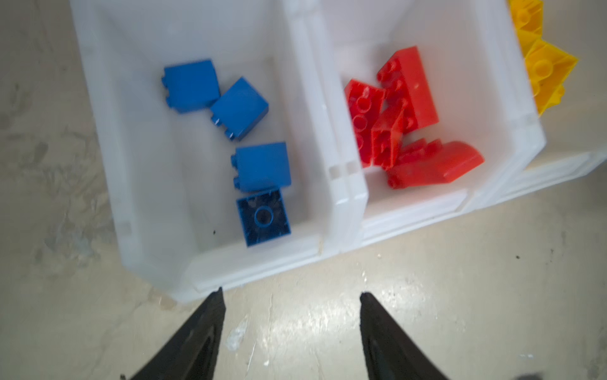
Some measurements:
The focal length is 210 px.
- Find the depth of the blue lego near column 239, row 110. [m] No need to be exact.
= 0.17
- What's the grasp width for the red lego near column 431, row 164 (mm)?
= 32
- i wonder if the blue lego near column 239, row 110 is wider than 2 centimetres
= yes
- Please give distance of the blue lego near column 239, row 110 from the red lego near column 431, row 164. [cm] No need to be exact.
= 15
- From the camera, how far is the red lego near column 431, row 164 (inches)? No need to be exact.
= 6
